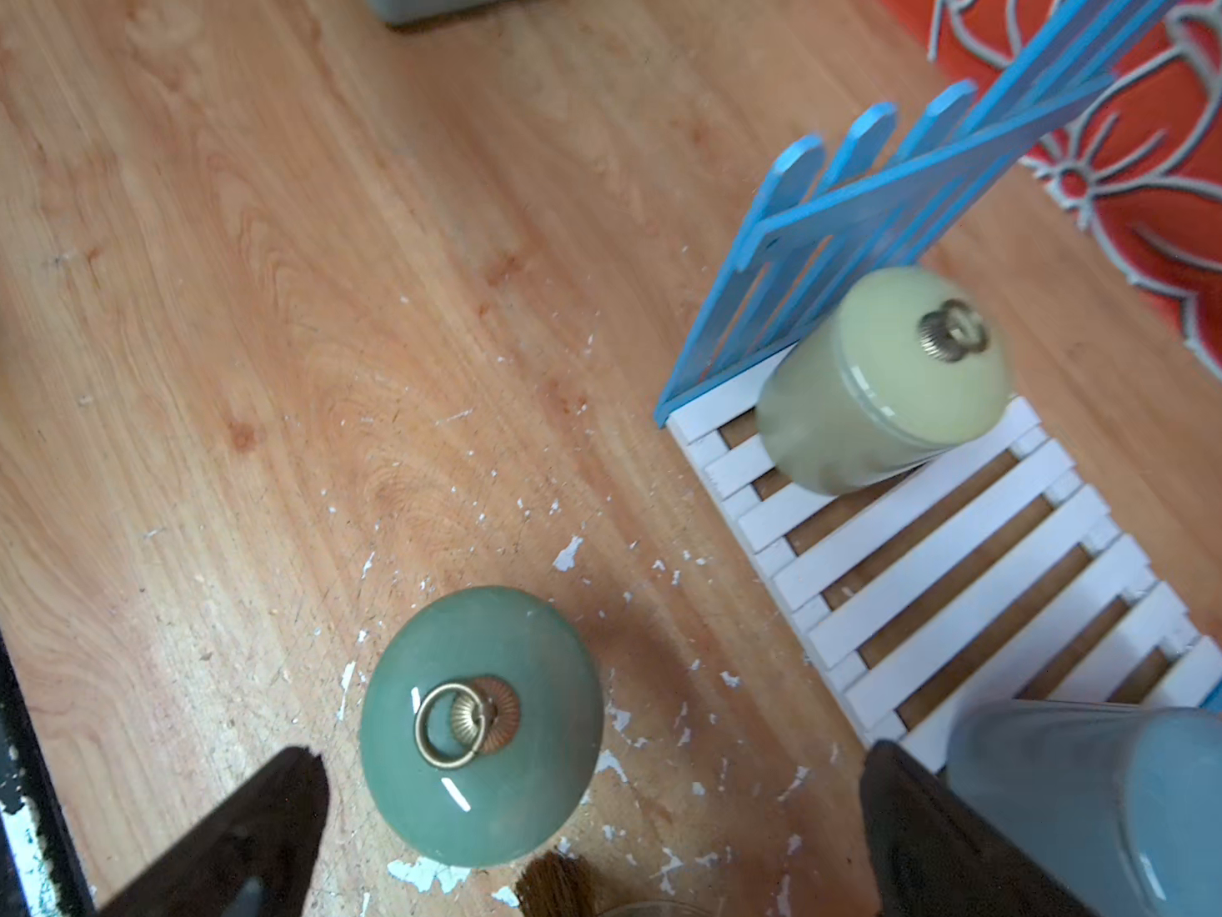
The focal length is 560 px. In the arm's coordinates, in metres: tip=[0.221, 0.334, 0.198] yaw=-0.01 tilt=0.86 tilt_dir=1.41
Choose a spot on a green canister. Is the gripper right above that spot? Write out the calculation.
Green canister: at (481, 725)
Going straight down, the gripper lands at: (542, 737)
Error right in the picture ≈ -0.019 m
Error up in the picture ≈ 0.004 m
Picture right, in the arm's axes = (cos(yaw), sin(yaw)) = (cos(-0.01), sin(-0.01)) = (1.000, -0.010)
Picture up, in the arm's axes = (-sin(yaw), cos(yaw)) = (0.010, 1.000)
Move = error right × picture right + error up × picture up = -0.019 × (1.000, -0.010) + 0.004 × (0.010, 1.000) = (-0.019, 0.004) m
New position = tip + move = (0.221, 0.334) + (-0.019, 0.004) = (0.202, 0.338) m
Distance to move = √((-0.019)² + 0.004²) = 0.019 m
Lined up (within 0.02 m)? 0.019 < 0.02, so yes
